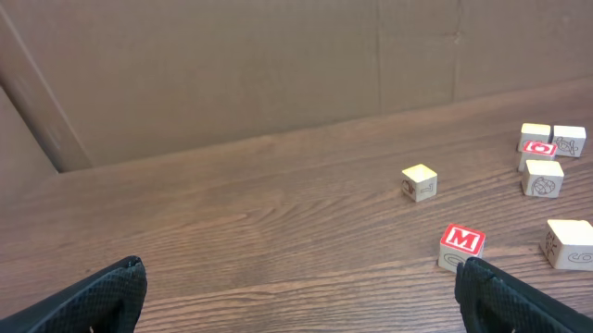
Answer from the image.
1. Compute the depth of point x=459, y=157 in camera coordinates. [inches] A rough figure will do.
17in.
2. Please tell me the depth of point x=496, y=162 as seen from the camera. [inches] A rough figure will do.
16in.
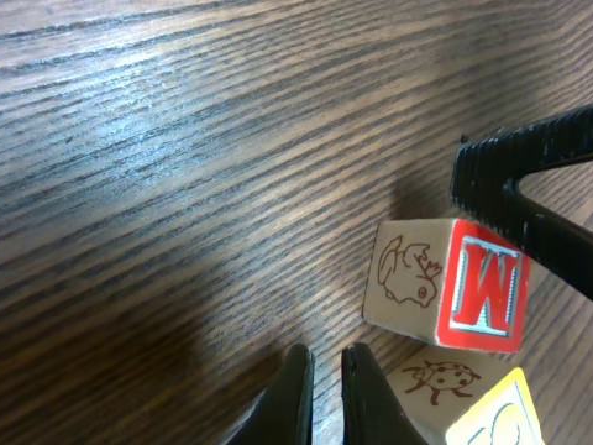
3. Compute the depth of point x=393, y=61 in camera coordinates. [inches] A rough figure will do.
5in.
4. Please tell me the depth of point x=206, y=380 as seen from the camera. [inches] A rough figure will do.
4in.
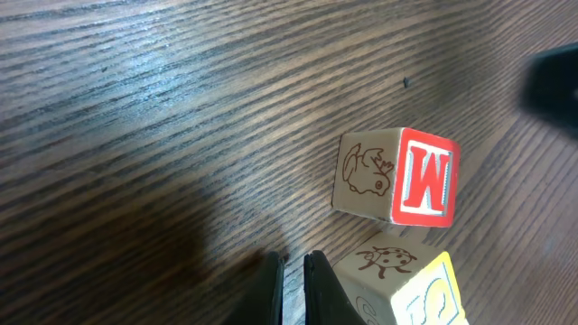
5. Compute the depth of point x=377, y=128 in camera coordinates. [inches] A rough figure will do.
5in.
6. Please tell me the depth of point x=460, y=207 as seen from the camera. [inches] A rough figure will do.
6in.
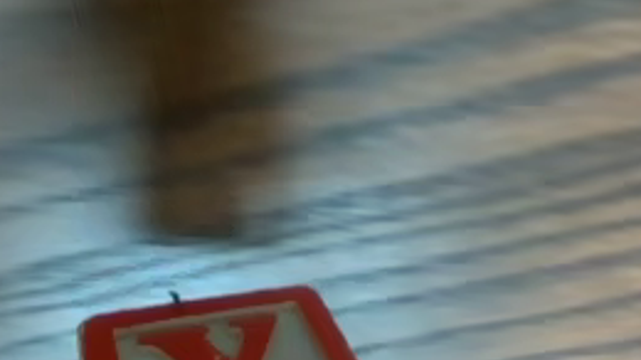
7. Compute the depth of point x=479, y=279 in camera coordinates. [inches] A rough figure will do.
6in.
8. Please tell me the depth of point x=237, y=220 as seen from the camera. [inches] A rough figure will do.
5in.
